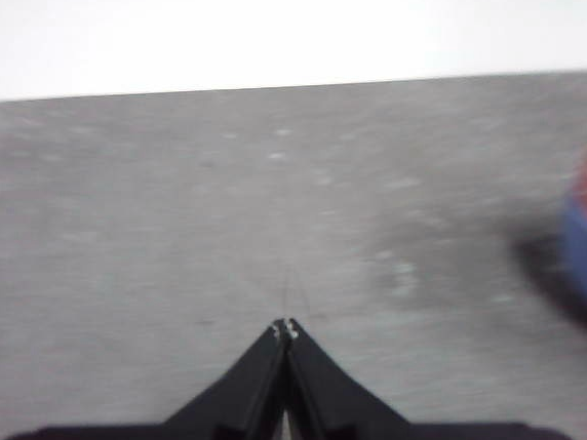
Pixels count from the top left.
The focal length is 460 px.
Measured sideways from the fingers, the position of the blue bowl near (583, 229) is 17.1 centimetres to the right.
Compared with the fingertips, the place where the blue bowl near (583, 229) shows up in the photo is higher.
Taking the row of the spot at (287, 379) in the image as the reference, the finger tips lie above it.
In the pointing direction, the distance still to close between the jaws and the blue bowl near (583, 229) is 13.9 centimetres.
